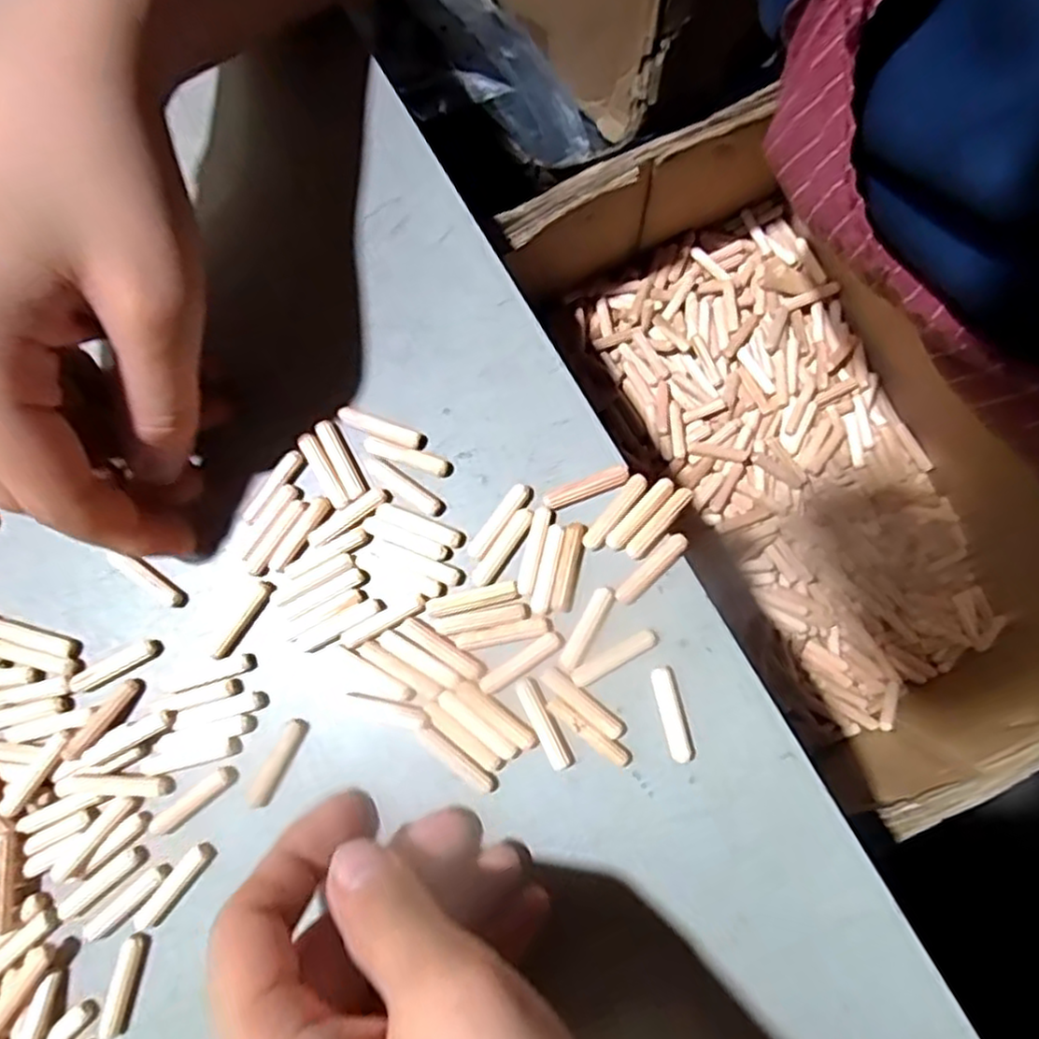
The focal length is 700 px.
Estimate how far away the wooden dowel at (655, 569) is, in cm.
22.7
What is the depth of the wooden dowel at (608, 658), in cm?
22.3
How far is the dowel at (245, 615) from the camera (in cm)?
23.0
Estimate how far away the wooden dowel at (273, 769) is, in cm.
22.5
